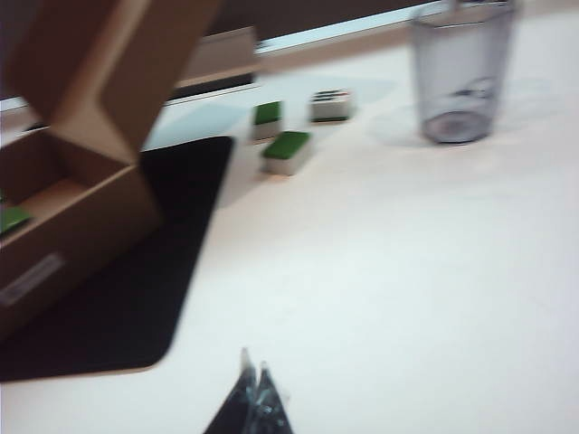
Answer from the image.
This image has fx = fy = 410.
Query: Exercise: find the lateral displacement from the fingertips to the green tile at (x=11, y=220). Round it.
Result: 8 in to the left
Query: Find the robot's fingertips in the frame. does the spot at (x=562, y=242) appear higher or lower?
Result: higher
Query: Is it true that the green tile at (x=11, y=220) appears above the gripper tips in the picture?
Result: yes
